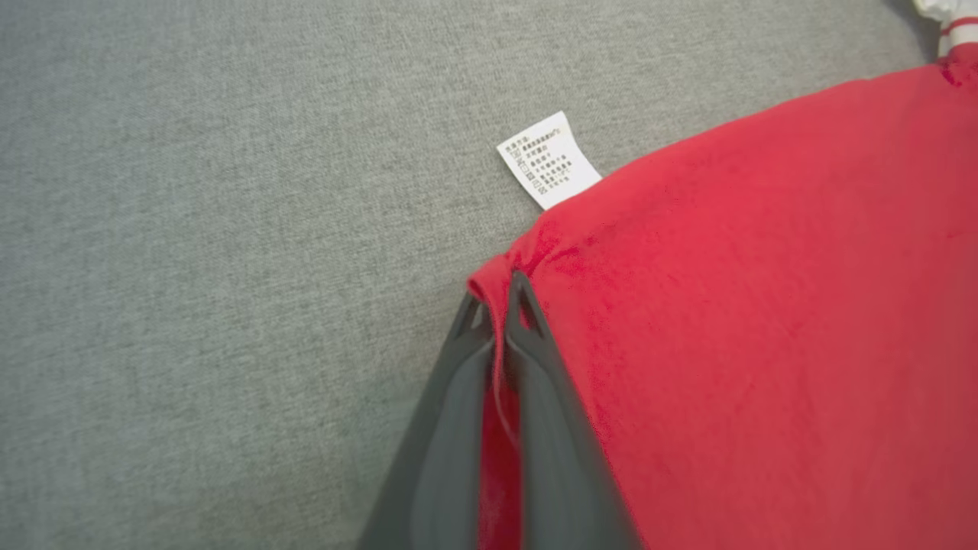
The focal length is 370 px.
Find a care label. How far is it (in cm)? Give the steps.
Location: (548, 158)
Opposite edges: (528, 128), (569, 197)
Span in pixels = √((569 - 528)² + (197 - 128)²) = 80 px
True span ≈ 2.9 cm
Distance = focal length × true span / span in pixels = 370 × 2.9 / 80 = 13.4 cm
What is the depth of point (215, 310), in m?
0.106
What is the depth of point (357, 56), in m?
0.135
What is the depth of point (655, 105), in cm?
13.9
